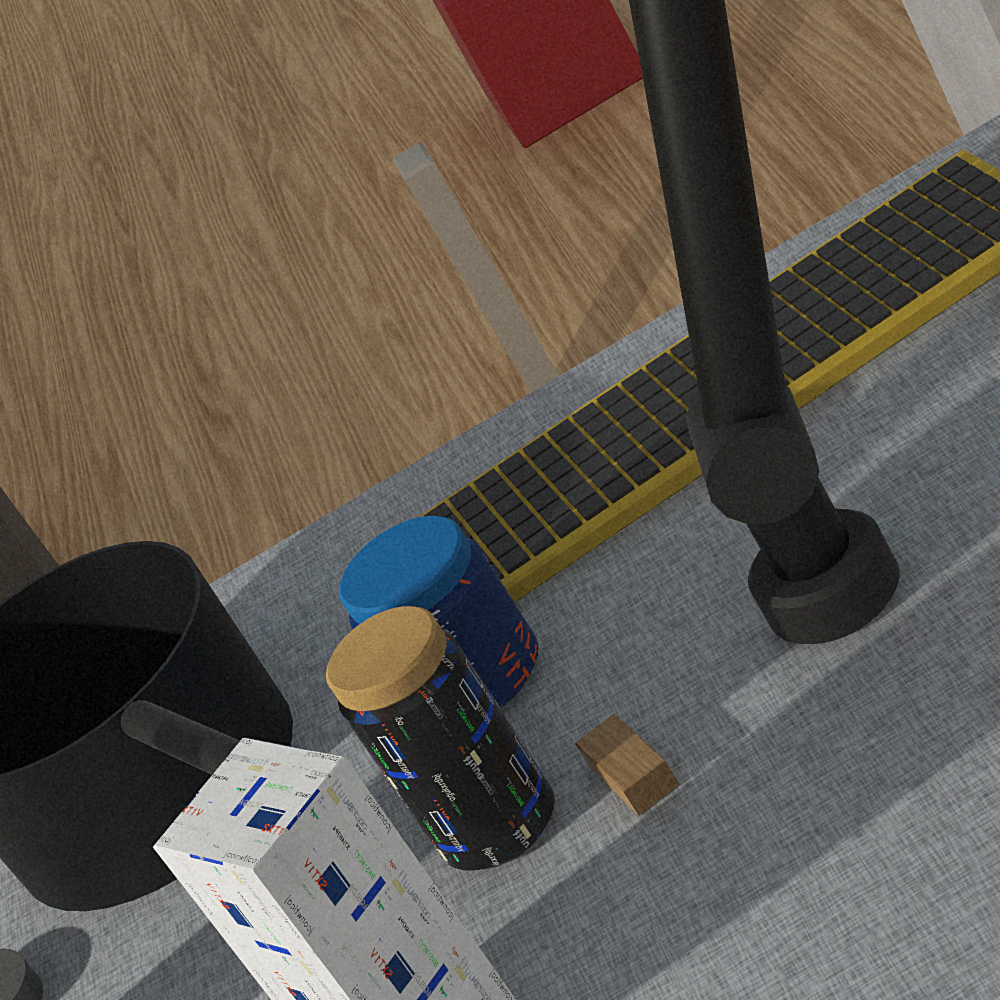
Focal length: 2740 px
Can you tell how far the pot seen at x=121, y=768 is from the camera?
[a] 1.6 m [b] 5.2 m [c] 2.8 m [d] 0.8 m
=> [a]
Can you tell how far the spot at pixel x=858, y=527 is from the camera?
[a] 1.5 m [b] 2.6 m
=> [a]
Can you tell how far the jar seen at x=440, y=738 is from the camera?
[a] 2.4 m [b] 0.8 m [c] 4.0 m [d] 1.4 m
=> [d]
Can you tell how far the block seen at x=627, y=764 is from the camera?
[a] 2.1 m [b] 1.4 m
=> [b]
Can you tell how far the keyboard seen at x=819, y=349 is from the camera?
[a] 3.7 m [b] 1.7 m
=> [b]
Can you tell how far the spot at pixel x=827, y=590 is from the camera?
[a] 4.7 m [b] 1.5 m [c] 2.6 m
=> [b]
